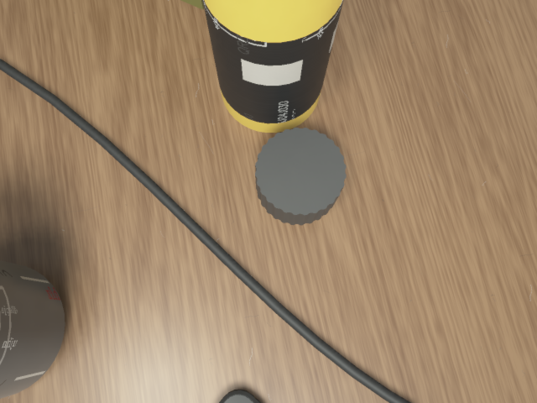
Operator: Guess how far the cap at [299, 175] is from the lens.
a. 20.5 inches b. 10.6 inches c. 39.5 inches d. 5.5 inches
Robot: b
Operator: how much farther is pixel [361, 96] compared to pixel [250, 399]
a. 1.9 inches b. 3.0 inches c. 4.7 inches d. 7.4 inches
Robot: a
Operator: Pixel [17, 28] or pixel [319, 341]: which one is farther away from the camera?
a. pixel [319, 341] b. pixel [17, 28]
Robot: b
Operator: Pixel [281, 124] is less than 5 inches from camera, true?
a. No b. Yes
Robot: a
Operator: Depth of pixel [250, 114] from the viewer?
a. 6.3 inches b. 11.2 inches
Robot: b
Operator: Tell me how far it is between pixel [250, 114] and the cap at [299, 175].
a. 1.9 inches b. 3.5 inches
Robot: a
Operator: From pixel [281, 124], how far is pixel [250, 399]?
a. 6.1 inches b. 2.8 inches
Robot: a
